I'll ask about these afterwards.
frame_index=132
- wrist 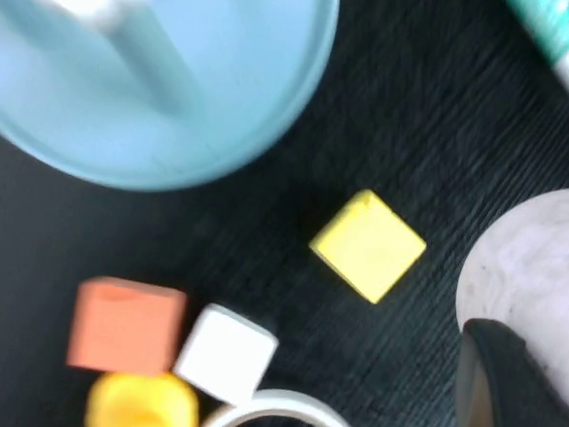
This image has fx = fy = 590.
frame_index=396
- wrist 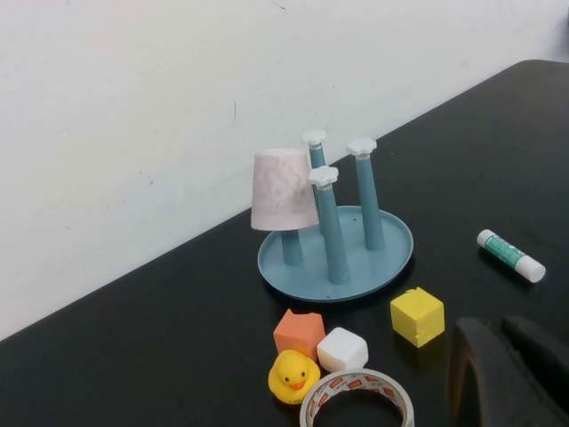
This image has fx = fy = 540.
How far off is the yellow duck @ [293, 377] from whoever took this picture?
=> about 47.3 centimeters
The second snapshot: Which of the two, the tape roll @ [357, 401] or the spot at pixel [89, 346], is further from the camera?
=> the spot at pixel [89, 346]
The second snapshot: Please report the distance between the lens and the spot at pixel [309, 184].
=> about 59.7 centimeters
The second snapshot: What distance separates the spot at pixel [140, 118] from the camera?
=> about 69.4 centimeters
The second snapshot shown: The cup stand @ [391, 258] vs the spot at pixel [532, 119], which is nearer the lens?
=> the cup stand @ [391, 258]
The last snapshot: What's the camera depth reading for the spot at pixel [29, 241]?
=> about 66.6 centimeters
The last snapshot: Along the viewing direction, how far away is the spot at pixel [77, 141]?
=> about 65.8 centimeters
